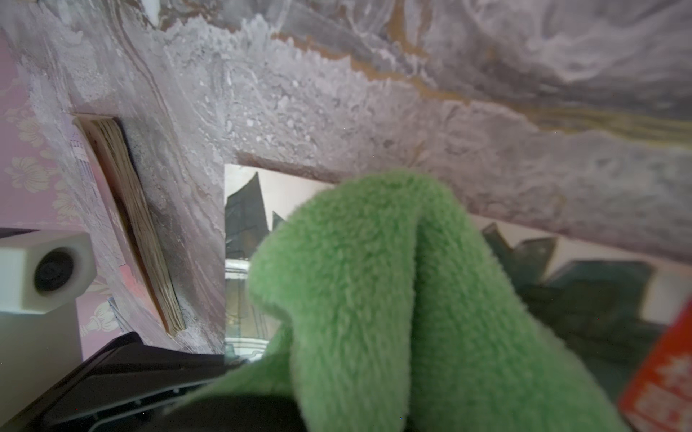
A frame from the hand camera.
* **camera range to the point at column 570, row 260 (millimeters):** 62
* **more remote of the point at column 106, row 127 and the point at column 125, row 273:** point at column 125, row 273
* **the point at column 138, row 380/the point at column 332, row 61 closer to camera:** point at column 332, row 61
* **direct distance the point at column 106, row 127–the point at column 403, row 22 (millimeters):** 218
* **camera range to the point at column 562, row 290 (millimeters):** 65
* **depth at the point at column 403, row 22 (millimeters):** 66
